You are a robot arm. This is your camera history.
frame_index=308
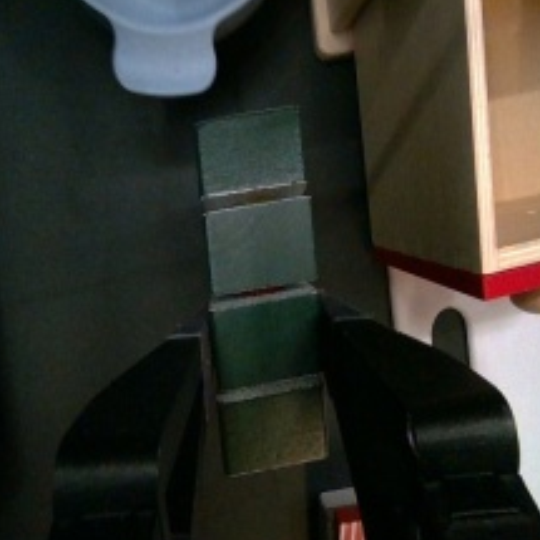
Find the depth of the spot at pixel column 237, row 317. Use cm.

12.3

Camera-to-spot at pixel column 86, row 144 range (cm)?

19.0

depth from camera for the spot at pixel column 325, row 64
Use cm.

19.9

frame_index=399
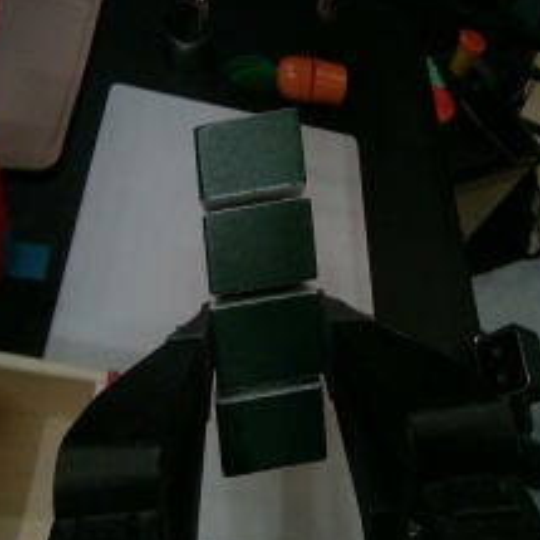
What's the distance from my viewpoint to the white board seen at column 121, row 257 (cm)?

32.1

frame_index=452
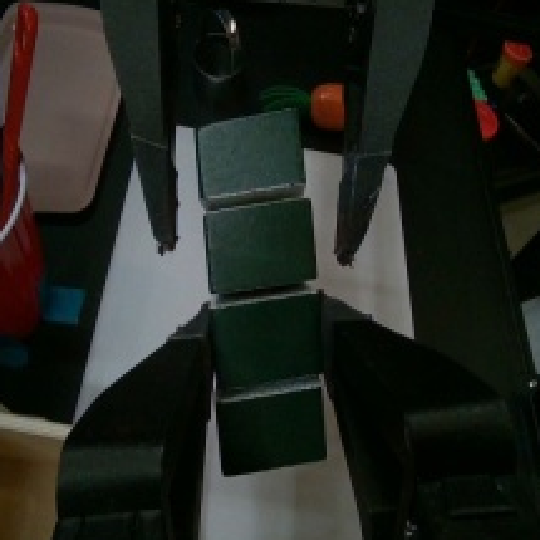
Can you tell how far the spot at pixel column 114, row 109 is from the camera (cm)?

37.9

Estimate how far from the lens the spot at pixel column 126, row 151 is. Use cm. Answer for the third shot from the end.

19.2

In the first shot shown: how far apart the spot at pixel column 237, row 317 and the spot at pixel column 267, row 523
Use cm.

12.8

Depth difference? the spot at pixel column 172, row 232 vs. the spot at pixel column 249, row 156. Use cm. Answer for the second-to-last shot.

21.4

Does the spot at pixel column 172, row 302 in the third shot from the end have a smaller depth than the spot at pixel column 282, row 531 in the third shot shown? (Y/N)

Y

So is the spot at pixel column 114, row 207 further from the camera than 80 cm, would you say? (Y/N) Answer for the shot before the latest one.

N

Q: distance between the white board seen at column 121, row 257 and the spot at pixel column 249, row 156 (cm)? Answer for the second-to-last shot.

22.9

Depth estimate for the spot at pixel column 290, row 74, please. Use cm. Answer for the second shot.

40.3

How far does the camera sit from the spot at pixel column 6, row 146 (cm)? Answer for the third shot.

22.4

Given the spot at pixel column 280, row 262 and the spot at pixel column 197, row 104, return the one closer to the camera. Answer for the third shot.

spot at pixel column 280, row 262

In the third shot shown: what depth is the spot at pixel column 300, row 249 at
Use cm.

12.6

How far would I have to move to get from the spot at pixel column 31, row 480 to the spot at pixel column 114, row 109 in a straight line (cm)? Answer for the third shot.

25.6

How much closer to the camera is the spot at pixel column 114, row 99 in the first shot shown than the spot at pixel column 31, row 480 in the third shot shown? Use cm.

6.0

